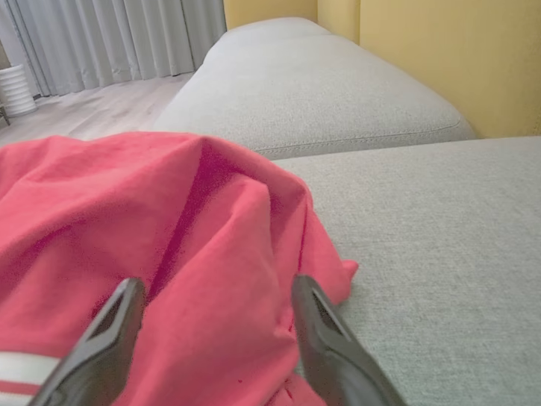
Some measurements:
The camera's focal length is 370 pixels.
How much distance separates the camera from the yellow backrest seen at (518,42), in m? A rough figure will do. Its depth is about 0.56 meters.
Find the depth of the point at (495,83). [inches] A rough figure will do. It's roughly 24 inches from the lens.
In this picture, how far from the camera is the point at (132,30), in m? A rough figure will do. It's 3.46 meters away.
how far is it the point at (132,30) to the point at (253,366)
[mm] roughly 3914 millimeters
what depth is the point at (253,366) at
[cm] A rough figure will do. It's roughly 14 centimeters from the lens.
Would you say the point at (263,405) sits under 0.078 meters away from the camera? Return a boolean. False
